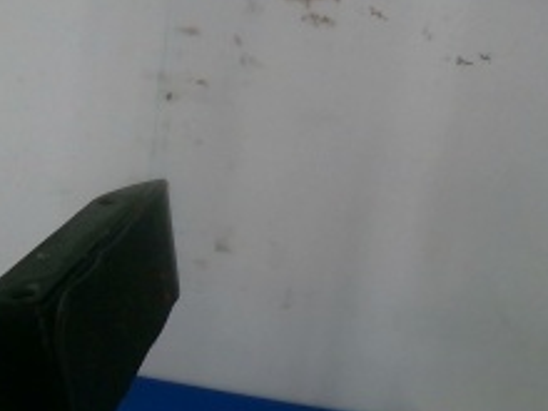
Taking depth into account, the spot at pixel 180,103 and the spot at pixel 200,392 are 146 millimetres apart.
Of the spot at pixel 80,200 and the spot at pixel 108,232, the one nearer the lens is the spot at pixel 108,232.
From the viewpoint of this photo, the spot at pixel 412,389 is 272 millimetres away.
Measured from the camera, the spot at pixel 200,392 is 287 millimetres away.
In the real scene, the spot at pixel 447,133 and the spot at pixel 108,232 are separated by 196 millimetres, point to point.
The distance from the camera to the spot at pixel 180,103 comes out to 260 millimetres.
